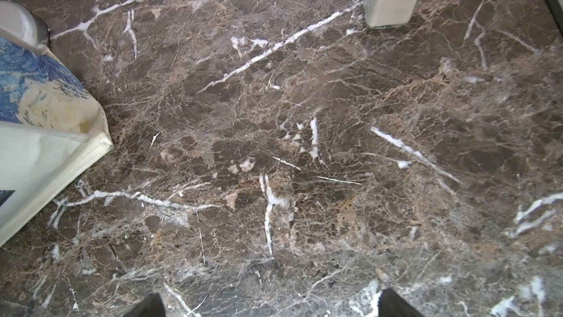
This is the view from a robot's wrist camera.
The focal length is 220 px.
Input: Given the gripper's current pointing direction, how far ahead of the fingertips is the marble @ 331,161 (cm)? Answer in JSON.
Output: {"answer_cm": 13.2}
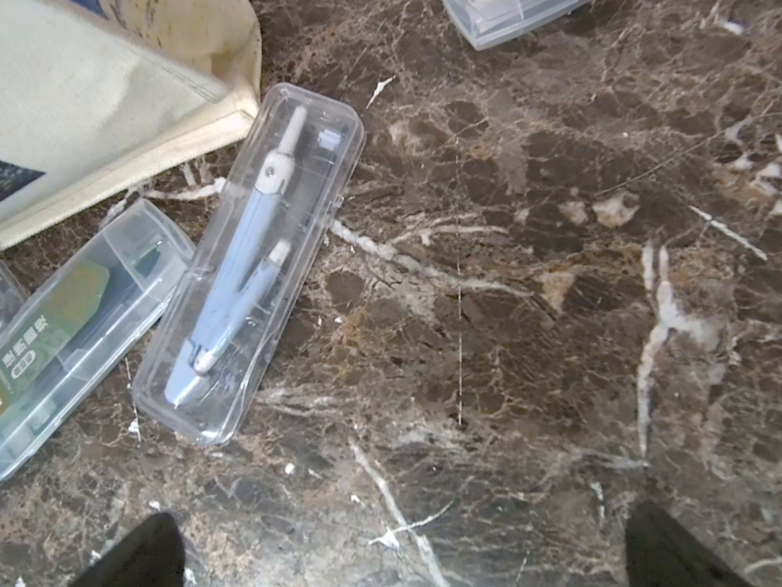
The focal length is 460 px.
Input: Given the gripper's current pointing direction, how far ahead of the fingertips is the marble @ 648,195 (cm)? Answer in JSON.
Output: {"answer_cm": 10.8}
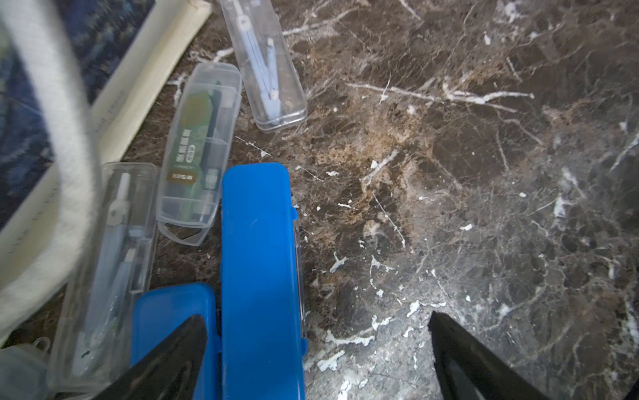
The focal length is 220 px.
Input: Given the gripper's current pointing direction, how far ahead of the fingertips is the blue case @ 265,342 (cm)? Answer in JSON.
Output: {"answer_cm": 2.7}
